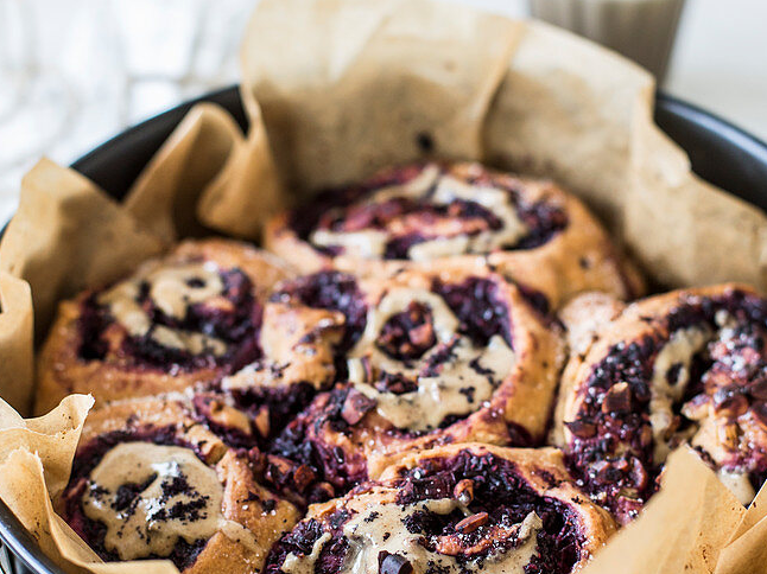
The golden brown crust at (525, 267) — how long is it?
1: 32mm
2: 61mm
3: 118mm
3: 118mm

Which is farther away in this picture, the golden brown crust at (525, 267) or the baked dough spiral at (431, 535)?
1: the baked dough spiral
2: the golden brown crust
2: the golden brown crust

